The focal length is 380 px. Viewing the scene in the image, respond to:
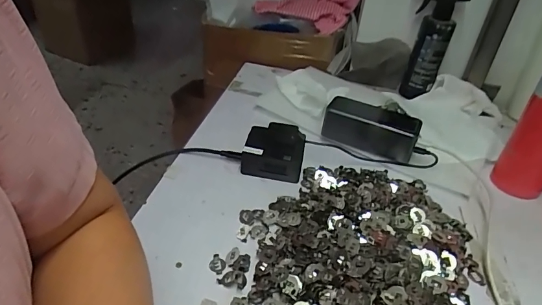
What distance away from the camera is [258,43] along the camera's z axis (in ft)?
2.66

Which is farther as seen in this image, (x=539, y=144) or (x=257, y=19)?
(x=257, y=19)

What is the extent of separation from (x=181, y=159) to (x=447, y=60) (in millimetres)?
512

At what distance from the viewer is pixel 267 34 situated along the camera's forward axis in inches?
30.16

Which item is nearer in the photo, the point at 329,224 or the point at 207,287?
the point at 207,287

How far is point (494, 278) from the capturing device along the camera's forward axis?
396mm

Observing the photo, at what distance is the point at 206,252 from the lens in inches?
15.24

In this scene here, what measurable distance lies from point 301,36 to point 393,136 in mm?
339

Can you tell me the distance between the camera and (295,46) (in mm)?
768

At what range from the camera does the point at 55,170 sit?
250 mm

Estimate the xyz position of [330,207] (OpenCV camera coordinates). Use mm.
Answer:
(67, 62, 422)

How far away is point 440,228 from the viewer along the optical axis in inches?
17.22

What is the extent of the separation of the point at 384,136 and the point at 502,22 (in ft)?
1.00

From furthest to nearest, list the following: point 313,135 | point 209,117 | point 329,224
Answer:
point 209,117
point 313,135
point 329,224

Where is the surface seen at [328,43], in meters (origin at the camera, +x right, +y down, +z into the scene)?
(0.113, -0.215, 0.747)

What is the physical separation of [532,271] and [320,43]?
513mm

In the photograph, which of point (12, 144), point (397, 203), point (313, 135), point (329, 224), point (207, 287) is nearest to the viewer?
point (12, 144)

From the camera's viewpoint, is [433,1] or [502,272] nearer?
[502,272]

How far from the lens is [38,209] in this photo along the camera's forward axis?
24.7cm

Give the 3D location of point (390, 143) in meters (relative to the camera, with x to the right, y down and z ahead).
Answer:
(0.165, -0.012, 0.524)

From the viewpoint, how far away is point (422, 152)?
521 millimetres

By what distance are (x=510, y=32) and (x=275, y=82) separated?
40.2cm

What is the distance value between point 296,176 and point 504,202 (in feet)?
0.89
